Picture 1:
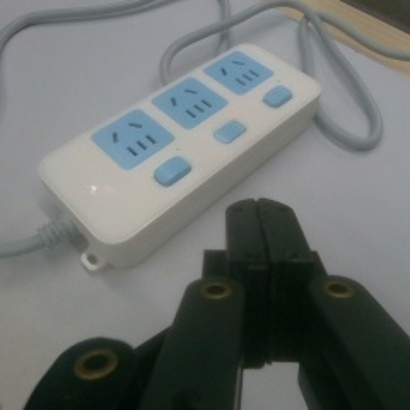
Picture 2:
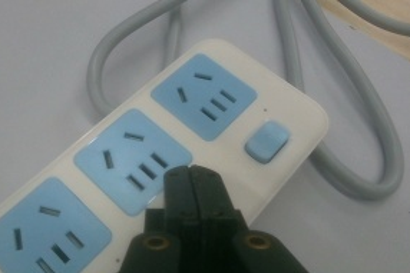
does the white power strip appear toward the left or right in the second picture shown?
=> left
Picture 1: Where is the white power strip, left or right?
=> left
